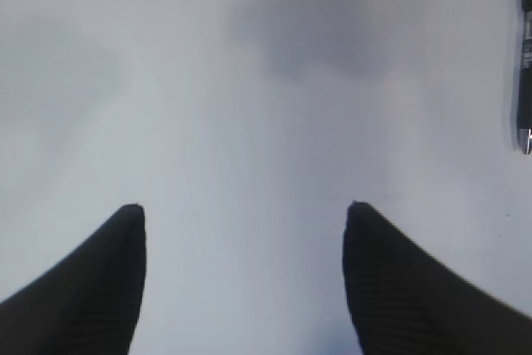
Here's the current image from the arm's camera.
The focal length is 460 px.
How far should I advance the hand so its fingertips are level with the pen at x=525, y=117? 15.8 centimeters from the fingertips.
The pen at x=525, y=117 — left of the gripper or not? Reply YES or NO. NO
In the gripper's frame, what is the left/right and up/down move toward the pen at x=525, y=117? Move the gripper 17.0 centimeters right and 2.8 centimeters down.
